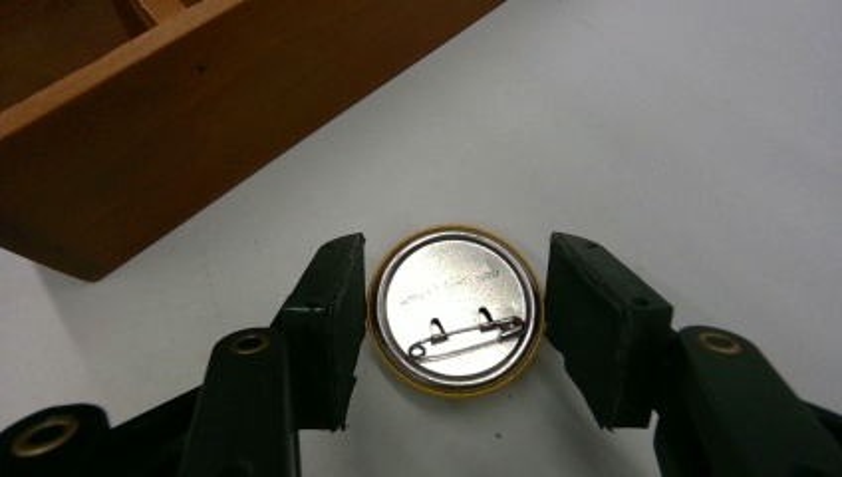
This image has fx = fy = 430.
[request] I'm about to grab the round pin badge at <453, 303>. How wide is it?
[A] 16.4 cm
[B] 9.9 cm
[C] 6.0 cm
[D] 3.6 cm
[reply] [D] 3.6 cm
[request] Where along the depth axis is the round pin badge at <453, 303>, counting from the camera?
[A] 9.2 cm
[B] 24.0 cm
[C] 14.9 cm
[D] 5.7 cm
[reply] [A] 9.2 cm
